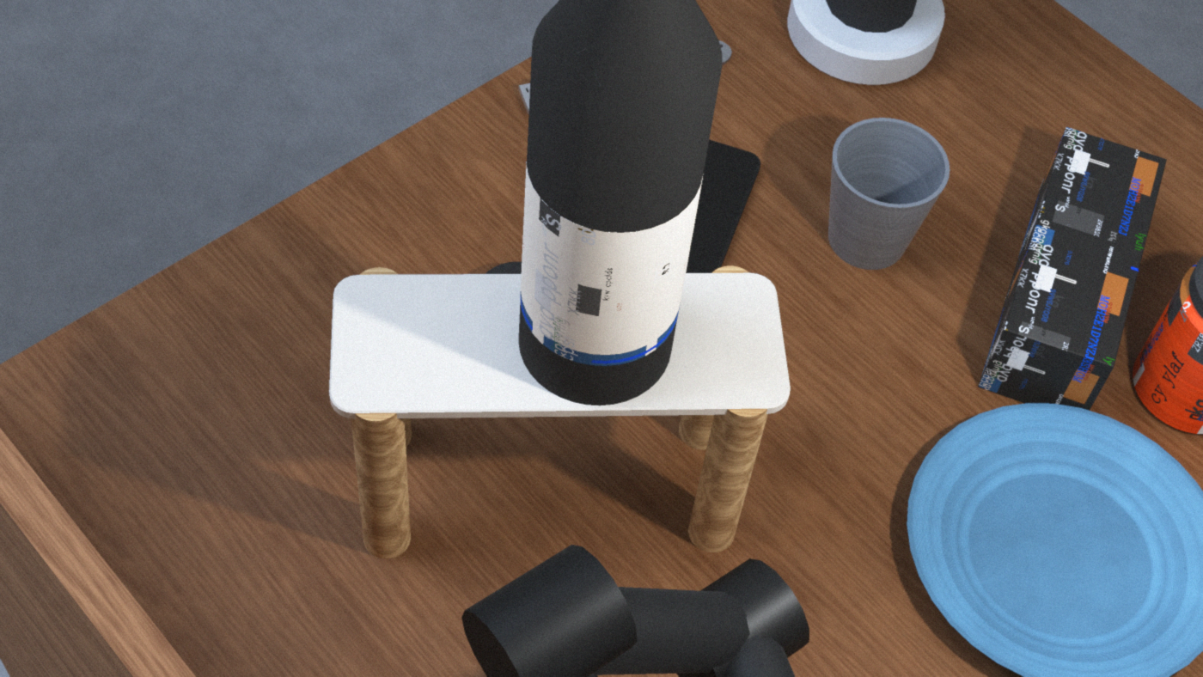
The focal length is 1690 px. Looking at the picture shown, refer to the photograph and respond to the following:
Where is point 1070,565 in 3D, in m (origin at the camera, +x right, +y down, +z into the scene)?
(0.301, 0.146, 1.088)

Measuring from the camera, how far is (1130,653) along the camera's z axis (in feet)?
3.433

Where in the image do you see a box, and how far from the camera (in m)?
[1075, 274], 1.140 m

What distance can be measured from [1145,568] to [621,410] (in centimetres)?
38.5

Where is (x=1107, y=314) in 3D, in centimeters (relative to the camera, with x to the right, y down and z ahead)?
(33.5, -1.6, 112.2)

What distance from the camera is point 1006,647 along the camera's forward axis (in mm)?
1039

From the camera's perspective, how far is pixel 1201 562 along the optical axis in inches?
42.58

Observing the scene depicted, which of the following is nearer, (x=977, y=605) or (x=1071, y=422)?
(x=977, y=605)

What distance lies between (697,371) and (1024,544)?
0.921 feet

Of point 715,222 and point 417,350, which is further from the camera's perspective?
point 715,222

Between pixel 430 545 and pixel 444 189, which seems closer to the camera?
pixel 430 545

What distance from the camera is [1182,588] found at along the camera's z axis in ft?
3.527

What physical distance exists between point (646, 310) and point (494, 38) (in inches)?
66.06

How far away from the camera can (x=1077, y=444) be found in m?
1.131

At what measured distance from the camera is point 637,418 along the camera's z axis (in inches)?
44.67

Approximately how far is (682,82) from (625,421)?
416 millimetres

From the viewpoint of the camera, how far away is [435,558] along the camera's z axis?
106.5 centimetres

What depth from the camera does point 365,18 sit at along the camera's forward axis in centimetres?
249.7
